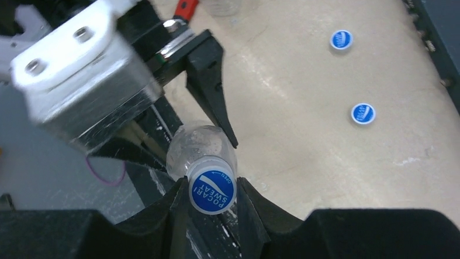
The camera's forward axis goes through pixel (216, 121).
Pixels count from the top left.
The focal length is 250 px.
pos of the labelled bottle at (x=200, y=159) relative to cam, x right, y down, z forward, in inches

(-0.4, 0.9, 6.4)

